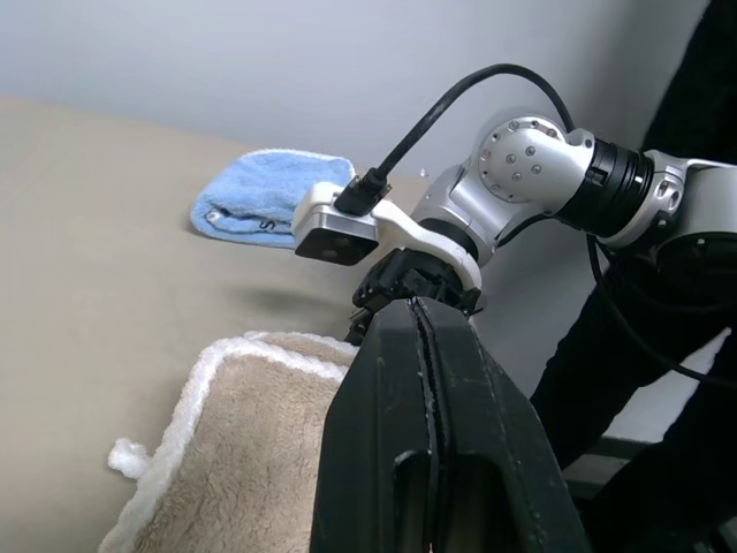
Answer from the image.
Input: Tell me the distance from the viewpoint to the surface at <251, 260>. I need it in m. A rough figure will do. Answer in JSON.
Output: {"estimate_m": 0.39}
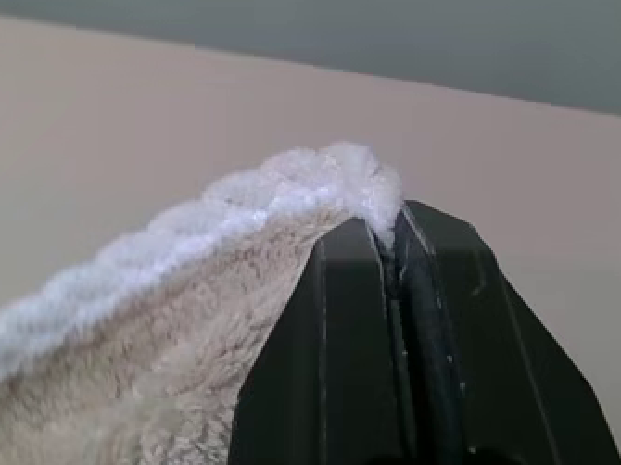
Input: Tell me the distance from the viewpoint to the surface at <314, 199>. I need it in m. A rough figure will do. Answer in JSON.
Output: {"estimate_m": 0.10}
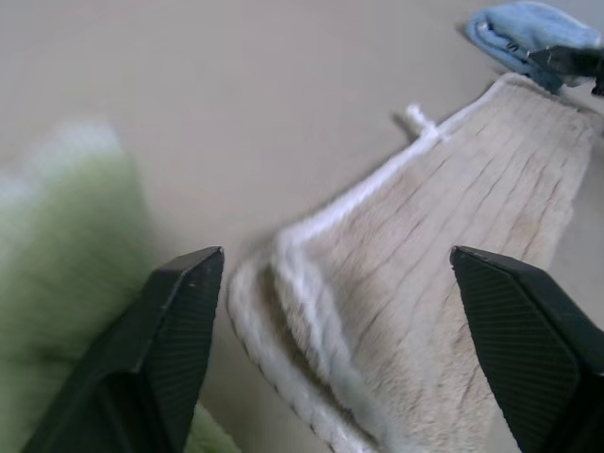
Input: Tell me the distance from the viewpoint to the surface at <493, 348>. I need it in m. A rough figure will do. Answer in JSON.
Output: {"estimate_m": 0.08}
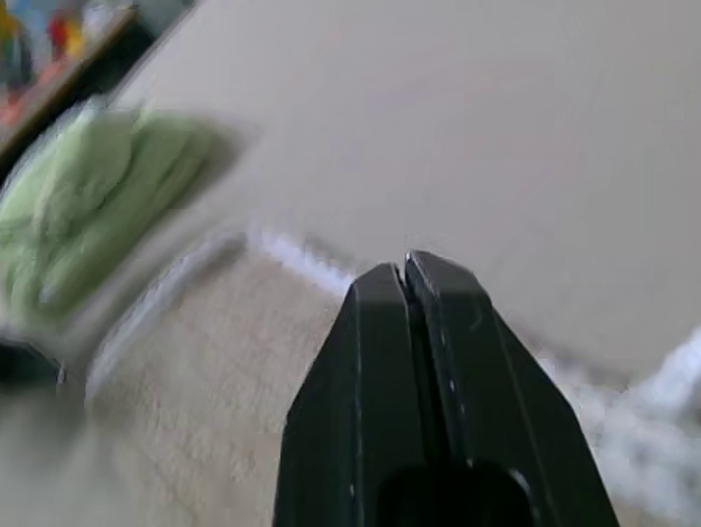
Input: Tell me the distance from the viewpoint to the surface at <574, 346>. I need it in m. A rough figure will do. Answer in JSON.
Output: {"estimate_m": 0.17}
